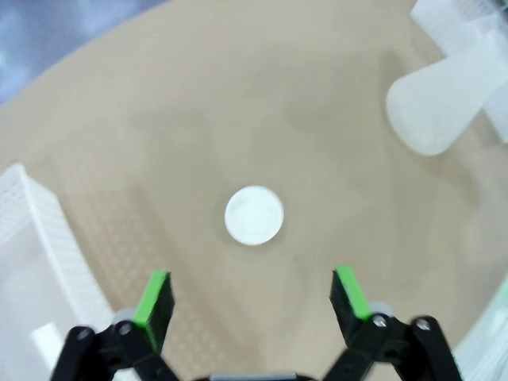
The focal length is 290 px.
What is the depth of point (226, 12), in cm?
31.5
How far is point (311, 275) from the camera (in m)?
0.270
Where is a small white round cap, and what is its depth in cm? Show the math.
Position in the image: (254, 215)
Opposite edges: (254, 186), (254, 245)
Apparent size = 245 − 186 = 59 px
Actual size ≈ 5.6 cm
Depth = focal length × actual size ÷ apparent size = 290 × 5.6 ÷ 59 = 27.5 cm
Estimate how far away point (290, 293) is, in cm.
26.5
